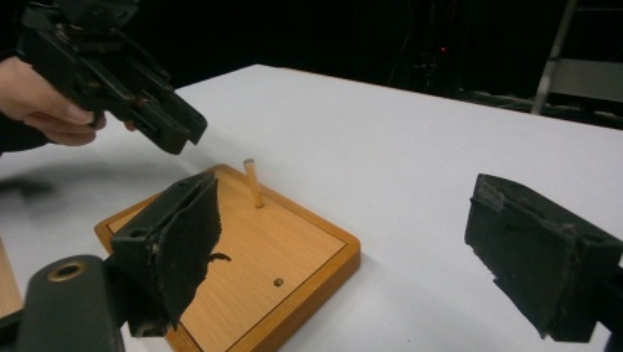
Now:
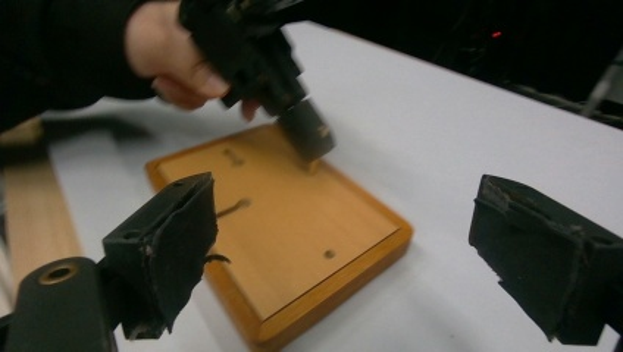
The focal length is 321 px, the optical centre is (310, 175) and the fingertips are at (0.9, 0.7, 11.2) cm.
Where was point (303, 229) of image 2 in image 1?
[252, 262]
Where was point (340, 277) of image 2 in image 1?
[288, 304]
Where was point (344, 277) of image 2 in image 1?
[292, 303]
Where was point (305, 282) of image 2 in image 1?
[254, 315]
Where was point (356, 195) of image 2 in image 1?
[303, 219]
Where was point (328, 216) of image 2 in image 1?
[276, 244]
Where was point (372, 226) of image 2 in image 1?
[320, 247]
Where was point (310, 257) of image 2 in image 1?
[259, 289]
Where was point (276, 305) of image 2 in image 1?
[227, 343]
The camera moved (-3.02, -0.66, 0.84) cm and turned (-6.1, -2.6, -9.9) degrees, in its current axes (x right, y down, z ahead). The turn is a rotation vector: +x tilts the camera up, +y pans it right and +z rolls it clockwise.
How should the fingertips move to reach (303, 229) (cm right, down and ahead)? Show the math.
In image 1: (252, 262)
Lens distortion: small
Without the rotation = (252, 262) rotated by (6.1, 2.6, 9.9) degrees = (257, 216)
Parallax in x = 257 - 303 = -46 px
Pixels from centre = 257 - 310 = -53 px
Depth = (focal length × move right - pixels from centre × move ahead) / parallax = (321 × (-3.02) - (-53) × 0.84) / (-46) = (-969.42 - (-44.52)) / (-46) = -924.9 / (-46) = 20.1 cm
Right of the camera = (x - centre x) × depth / focal length = (303 - 310) × 20.1 / 321 = -0.4 cm
Down from the camera = (y - centre y) × depth / focal length = (229 - 175) × 20.1 / 321 = 3.4 cm
Offset = (right, down, depth) - fingertips = (-0.4, 3.4, 20.1) - (0.9, 0.7, 11.2) = (-1.3, 2.7, 8.9) cm
Is that point where the fingertips would close? no
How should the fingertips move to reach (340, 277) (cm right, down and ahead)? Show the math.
In image 1: (288, 304)
Lens distortion: small
Without the rotation = (288, 304) rotated by (6.1, 2.6, 9.9) degrees = (285, 261)
Parallax in x = 285 - 340 = -55 px
Pixels from centre = 285 - 310 = -25 px
Depth = (focal length × move right - pixels from centre × move ahead) / parallax = (321 × (-3.02) - (-25) × 0.84) / (-55) = (-969.42 - (-21)) / (-55) = -948.42 / (-55) = 17.2 cm
Right of the camera = (x - centre x) × depth / focal length = (340 - 310) × 17.2 / 321 = 1.6 cm
Down from the camera = (y - centre y) × depth / focal length = (277 - 175) × 17.2 / 321 = 5.5 cm
Offset = (right, down, depth) - fingertips = (1.6, 5.5, 17.2) - (0.9, 0.7, 11.2) = (0.7, 4.8, 6.0) cm
Is that point where the fingertips would close? no
